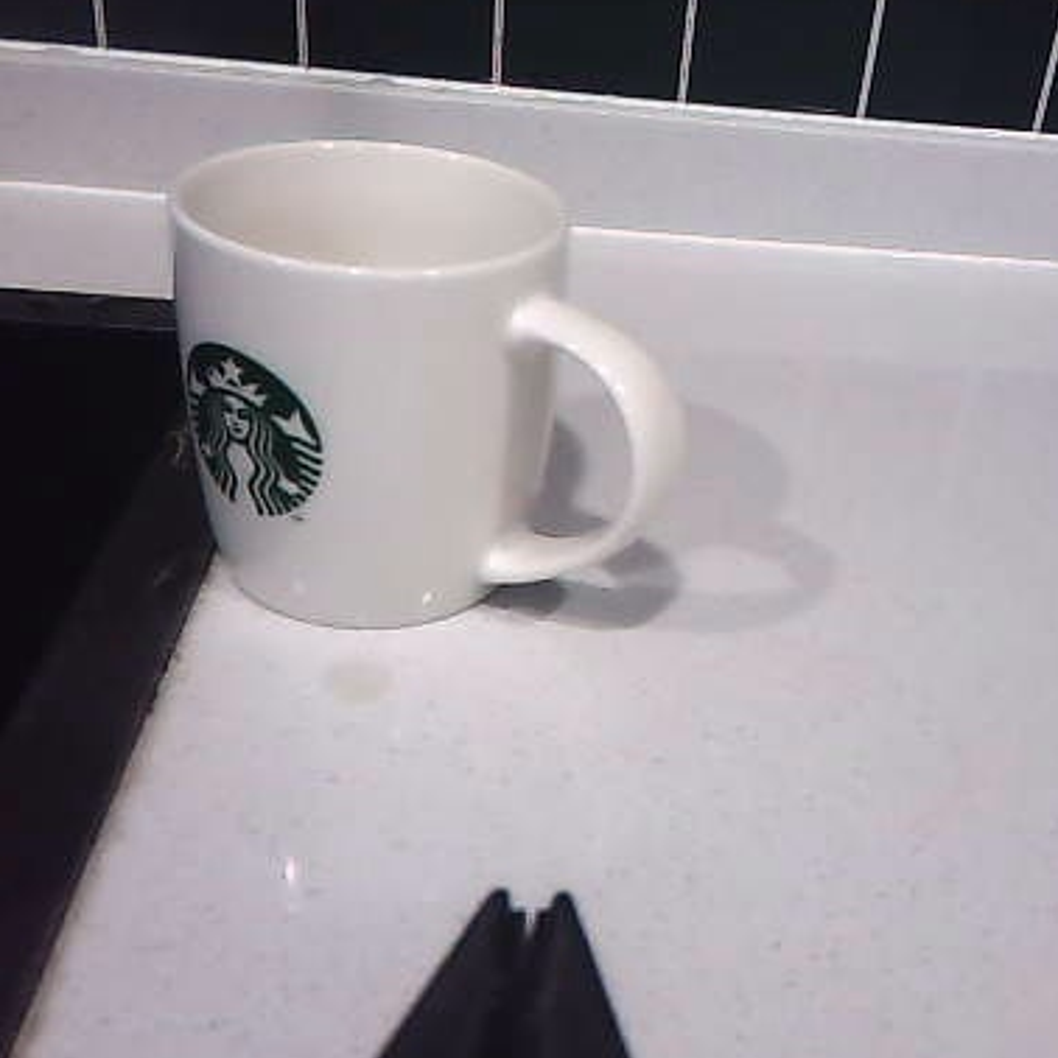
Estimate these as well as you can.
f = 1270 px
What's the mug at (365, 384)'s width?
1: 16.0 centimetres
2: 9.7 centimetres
2
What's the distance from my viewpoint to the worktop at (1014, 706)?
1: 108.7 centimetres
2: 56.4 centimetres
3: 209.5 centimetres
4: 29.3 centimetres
4
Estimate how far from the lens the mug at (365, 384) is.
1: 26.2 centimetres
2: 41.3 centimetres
1
